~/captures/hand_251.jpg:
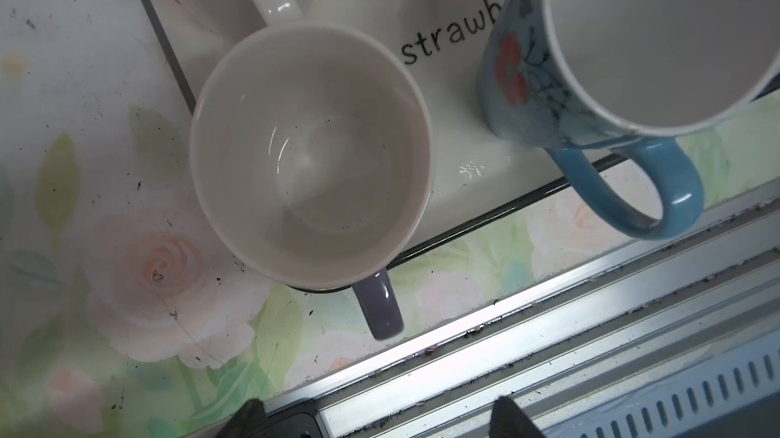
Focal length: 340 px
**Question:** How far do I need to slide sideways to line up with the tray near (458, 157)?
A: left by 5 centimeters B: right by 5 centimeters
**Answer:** B: right by 5 centimeters

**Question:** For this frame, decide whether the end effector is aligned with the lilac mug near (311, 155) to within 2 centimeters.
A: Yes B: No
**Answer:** B: No

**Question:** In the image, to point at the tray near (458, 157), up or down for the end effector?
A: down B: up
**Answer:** B: up

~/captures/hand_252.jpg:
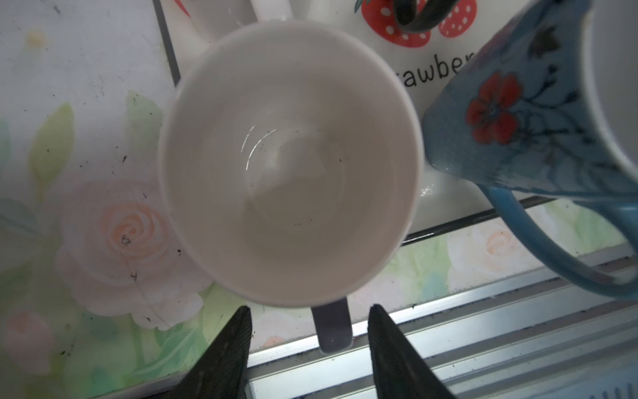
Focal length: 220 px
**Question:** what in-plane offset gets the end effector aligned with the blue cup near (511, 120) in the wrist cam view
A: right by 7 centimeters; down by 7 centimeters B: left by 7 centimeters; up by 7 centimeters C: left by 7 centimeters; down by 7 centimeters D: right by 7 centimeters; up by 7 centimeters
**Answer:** D: right by 7 centimeters; up by 7 centimeters

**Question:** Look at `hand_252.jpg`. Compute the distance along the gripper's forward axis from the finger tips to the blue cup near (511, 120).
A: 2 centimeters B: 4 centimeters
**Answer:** A: 2 centimeters

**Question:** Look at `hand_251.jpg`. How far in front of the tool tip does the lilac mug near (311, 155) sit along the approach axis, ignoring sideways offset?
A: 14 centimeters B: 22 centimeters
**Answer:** A: 14 centimeters

